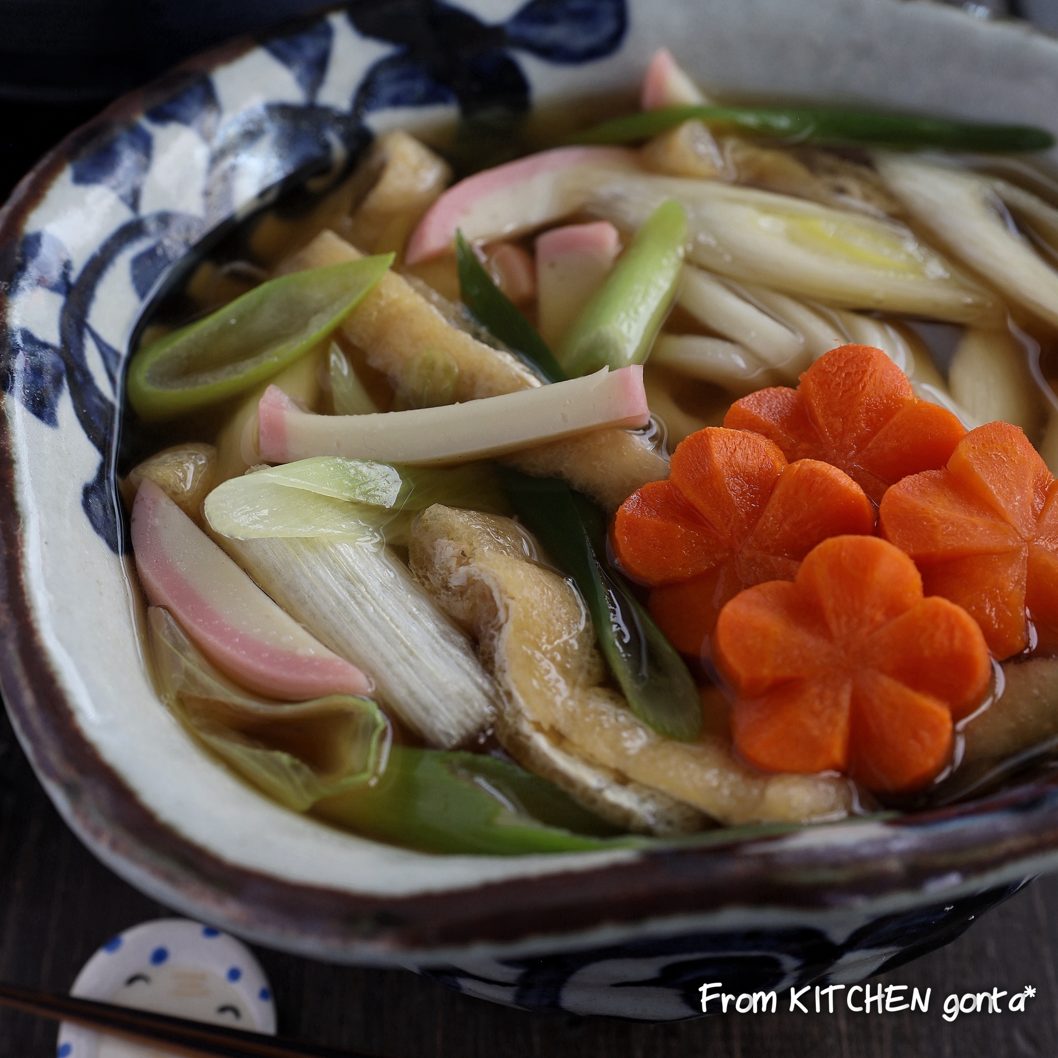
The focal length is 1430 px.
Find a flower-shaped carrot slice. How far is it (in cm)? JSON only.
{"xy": [850, 667], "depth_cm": 14.4}
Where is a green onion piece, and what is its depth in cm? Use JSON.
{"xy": [468, 808], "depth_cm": 14.8}
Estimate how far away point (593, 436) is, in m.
0.177
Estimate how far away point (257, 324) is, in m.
0.191
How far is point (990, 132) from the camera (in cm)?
21.1
